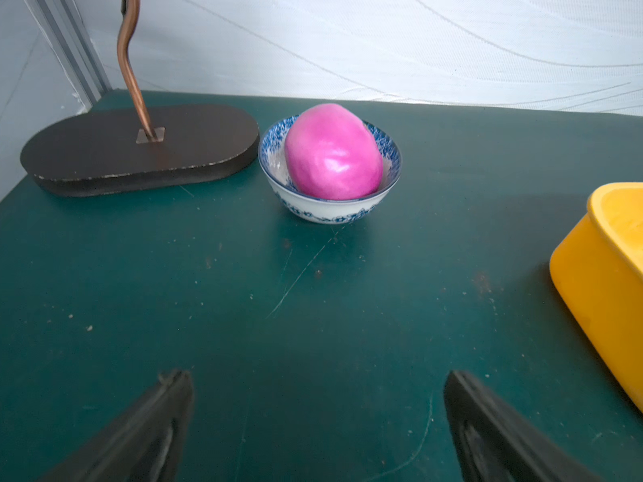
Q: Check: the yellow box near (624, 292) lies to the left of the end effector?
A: no
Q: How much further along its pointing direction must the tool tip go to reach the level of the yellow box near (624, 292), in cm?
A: 6.3 cm
